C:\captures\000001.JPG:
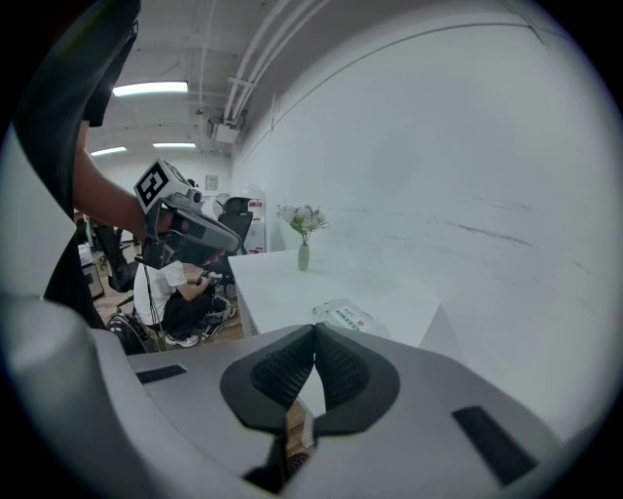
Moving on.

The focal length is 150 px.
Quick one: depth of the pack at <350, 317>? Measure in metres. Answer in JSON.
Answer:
{"estimate_m": 0.369}
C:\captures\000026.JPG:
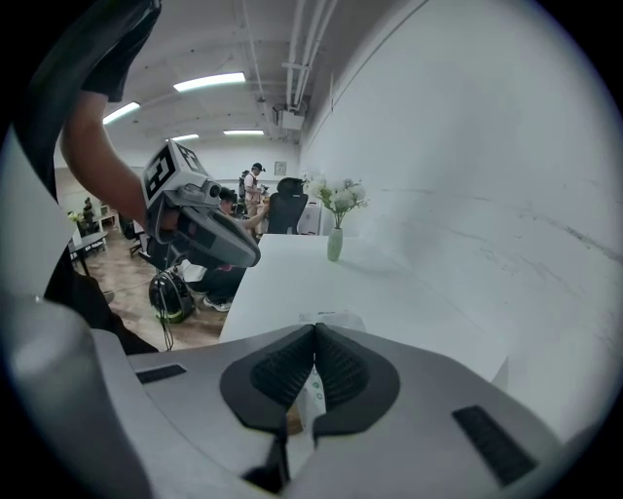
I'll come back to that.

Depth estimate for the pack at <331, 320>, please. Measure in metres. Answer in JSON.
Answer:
{"estimate_m": 0.249}
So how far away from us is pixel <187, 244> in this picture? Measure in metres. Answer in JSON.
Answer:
{"estimate_m": 0.166}
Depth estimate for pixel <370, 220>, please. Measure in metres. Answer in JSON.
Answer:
{"estimate_m": 0.879}
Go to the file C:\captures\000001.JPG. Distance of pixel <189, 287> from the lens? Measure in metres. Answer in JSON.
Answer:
{"estimate_m": 0.985}
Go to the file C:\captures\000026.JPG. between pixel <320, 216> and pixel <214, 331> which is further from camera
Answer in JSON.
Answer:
{"estimate": "pixel <320, 216>"}
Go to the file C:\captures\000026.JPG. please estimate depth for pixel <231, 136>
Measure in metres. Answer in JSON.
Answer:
{"estimate_m": 4.329}
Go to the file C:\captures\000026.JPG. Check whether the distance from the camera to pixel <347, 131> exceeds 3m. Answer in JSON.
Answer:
{"estimate": false}
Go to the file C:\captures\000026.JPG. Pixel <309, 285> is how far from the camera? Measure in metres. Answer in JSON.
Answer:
{"estimate_m": 0.437}
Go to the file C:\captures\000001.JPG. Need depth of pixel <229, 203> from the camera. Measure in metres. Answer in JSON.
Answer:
{"estimate_m": 1.382}
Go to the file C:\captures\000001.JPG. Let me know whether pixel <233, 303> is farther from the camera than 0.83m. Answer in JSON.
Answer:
{"estimate": true}
